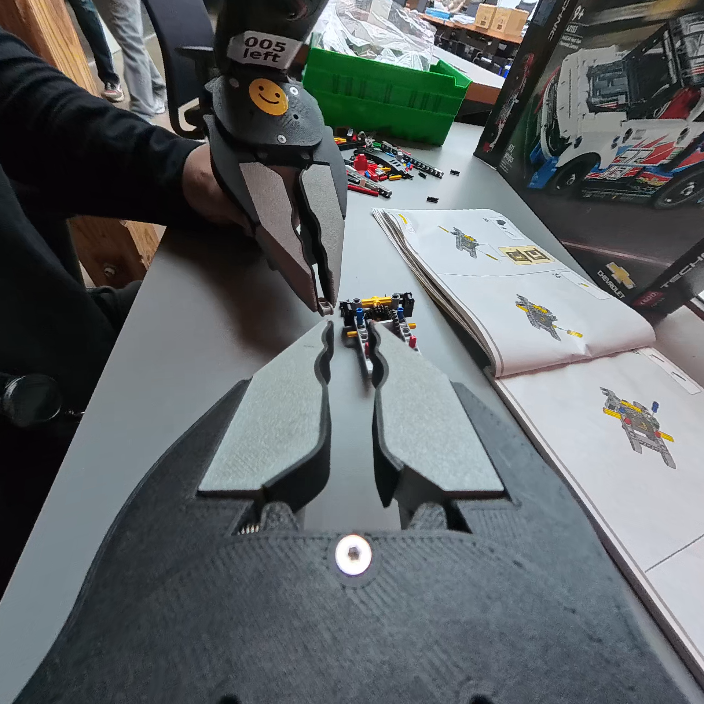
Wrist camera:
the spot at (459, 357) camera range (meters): 0.24
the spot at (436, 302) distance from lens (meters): 0.28
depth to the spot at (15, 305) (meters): 0.18
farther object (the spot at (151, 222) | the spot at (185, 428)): spot at (151, 222)
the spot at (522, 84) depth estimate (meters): 0.48
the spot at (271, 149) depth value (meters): 0.20
